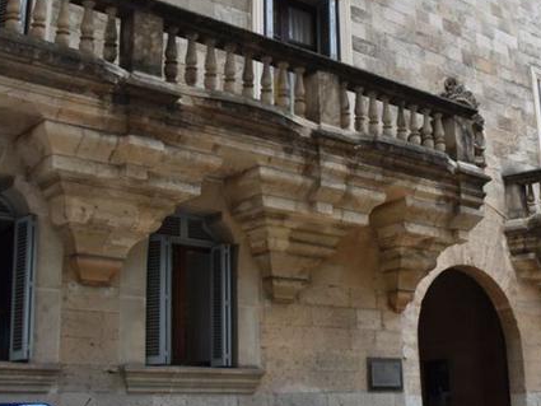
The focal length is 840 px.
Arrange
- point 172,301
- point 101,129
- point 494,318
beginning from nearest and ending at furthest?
1. point 101,129
2. point 172,301
3. point 494,318

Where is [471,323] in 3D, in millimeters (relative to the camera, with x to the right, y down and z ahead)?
(3395, 2049, 13972)

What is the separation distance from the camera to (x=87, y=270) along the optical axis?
27.0 feet

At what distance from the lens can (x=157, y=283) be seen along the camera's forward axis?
909 cm

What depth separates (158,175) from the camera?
8.18m

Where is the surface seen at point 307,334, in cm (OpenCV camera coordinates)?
(44, 155, 1001)

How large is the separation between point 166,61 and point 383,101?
302 centimetres

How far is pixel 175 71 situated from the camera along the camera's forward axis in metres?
8.26

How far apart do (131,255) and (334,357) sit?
2.92m

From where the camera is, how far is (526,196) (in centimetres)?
1356

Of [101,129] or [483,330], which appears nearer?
[101,129]

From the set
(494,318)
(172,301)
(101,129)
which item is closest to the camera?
(101,129)

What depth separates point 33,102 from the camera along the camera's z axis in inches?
285

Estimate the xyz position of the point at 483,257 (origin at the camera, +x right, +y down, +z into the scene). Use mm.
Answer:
(3327, 863, 12910)

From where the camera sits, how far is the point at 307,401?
31.9ft

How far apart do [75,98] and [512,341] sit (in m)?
8.73

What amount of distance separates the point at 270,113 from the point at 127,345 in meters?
2.70

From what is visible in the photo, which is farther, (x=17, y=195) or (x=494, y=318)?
(x=494, y=318)

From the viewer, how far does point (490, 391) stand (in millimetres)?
13759

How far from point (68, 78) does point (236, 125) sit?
1802 millimetres

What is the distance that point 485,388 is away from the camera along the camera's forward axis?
45.4 ft

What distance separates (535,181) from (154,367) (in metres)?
7.61

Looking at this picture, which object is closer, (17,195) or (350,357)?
(17,195)
